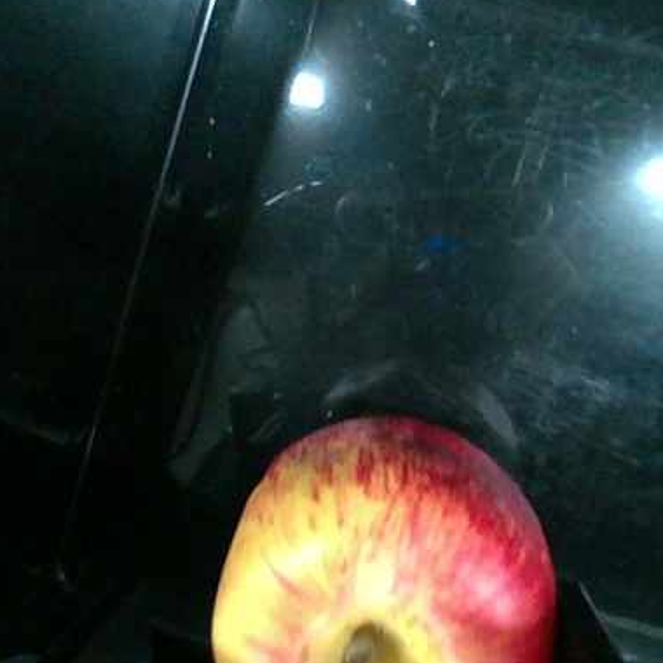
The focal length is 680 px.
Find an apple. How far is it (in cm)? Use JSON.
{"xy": [382, 621], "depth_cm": 11.9}
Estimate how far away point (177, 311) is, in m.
0.176
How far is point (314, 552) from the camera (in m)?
0.118
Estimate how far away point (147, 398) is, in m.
0.182
